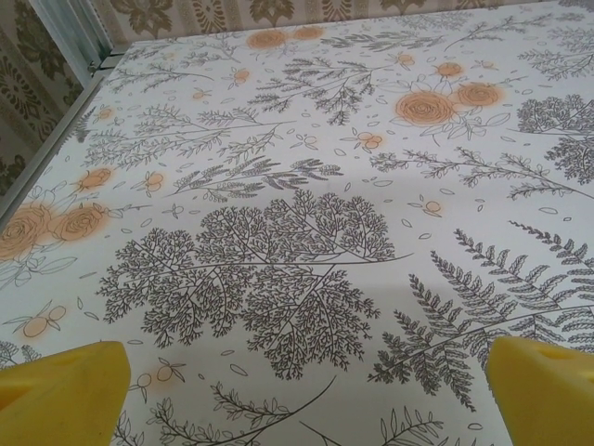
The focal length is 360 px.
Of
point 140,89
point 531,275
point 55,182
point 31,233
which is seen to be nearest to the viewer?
point 531,275

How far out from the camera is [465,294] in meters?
0.167

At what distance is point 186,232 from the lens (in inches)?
8.21

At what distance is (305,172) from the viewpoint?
229mm

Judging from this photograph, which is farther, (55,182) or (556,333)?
(55,182)

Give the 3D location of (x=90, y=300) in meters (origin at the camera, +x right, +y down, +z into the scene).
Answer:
(-0.109, 0.040, 0.187)

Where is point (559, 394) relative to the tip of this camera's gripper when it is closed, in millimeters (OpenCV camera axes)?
(48, -1, -25)

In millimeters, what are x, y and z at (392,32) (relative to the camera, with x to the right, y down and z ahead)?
(86, -178, 334)

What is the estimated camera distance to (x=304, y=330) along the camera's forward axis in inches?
6.47

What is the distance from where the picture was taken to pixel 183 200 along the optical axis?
0.740ft

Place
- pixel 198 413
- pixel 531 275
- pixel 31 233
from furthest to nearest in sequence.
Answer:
pixel 31 233 → pixel 531 275 → pixel 198 413

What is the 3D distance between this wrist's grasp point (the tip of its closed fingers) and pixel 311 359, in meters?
0.067

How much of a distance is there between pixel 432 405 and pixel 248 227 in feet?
0.411

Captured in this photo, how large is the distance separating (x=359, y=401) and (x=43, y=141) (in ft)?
1.285

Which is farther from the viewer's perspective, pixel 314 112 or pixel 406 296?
pixel 314 112

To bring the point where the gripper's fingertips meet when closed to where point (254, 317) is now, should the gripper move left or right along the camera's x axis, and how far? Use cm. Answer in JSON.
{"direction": "left", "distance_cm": 2.3}

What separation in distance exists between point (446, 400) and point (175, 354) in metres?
0.117

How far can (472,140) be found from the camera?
23.0 centimetres

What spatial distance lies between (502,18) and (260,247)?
1.040ft

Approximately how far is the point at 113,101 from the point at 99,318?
21.0 cm

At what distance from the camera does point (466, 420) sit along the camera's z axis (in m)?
0.135

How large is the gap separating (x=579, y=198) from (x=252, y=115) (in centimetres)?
21.4

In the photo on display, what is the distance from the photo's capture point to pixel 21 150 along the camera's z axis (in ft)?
1.113

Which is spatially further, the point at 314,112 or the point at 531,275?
the point at 314,112

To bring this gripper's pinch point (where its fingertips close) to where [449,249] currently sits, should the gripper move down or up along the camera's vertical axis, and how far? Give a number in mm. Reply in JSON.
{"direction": "up", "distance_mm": 21}

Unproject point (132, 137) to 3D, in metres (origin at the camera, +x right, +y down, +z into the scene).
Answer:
(-0.128, -0.066, 0.275)

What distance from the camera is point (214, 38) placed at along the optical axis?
0.366 m
